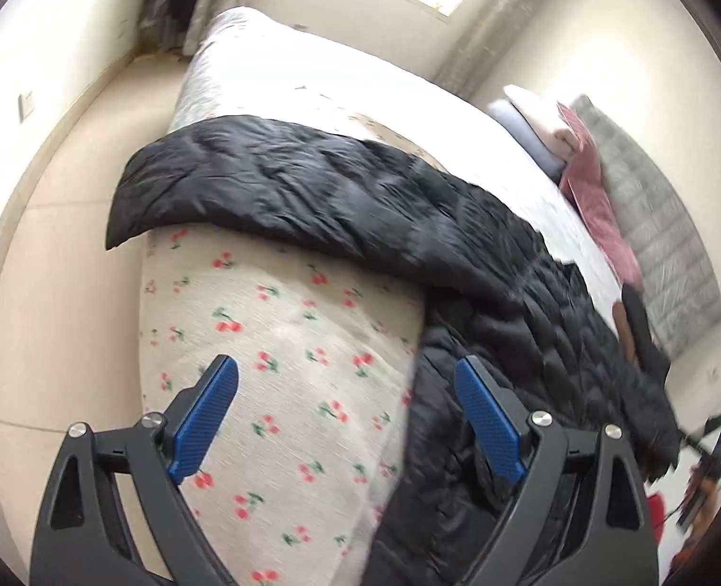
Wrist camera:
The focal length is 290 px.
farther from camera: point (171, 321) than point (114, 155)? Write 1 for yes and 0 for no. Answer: 0
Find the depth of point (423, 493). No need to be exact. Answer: 5 inches
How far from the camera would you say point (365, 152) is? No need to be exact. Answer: 11 inches
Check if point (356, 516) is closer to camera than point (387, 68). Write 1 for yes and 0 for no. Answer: 1
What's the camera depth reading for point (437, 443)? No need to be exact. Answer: 6 inches
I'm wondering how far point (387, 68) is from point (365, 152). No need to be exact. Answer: 32 inches
